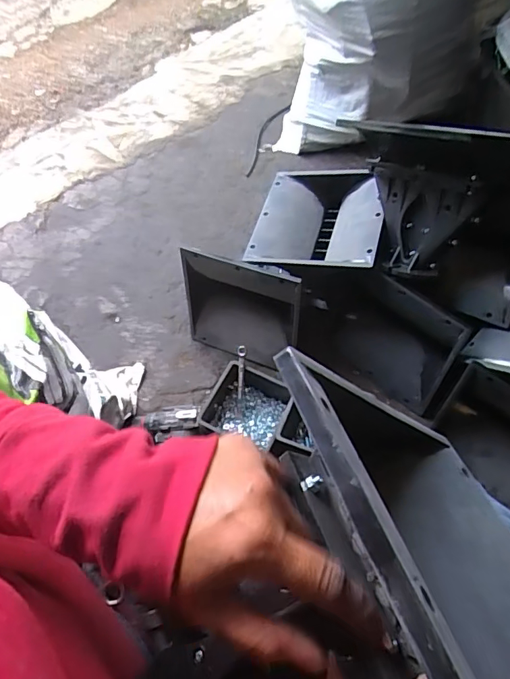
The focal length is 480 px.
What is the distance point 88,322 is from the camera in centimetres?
106.3

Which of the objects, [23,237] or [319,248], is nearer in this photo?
[319,248]

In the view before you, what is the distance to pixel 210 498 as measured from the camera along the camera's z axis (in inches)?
9.05

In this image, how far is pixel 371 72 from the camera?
1.13 metres

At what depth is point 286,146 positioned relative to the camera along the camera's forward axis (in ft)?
4.39

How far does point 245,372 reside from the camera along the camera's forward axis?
2.735ft

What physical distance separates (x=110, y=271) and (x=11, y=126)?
104.6 cm

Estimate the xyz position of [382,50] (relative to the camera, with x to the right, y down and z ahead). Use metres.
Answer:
(0.280, -0.637, 1.067)

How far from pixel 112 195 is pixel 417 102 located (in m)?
0.82

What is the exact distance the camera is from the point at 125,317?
1.06 metres

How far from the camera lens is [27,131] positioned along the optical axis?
167.5cm

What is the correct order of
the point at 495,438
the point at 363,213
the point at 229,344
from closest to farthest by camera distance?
the point at 495,438 → the point at 363,213 → the point at 229,344

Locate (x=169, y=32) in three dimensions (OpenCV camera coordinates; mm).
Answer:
(-369, -1330, 2094)

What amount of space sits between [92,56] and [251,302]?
1.79 m

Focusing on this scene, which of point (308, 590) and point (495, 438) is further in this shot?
point (495, 438)

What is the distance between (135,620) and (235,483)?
0.650ft

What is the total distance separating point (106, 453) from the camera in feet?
0.82

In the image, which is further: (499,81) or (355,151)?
(355,151)

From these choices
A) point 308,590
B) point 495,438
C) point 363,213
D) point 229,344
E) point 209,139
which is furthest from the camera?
point 209,139

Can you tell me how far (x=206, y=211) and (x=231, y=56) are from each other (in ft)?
3.00

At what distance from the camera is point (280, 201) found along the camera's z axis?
0.93 metres

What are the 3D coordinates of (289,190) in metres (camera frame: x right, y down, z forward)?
(0.067, -0.294, 0.953)

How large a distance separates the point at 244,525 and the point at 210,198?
1148 mm
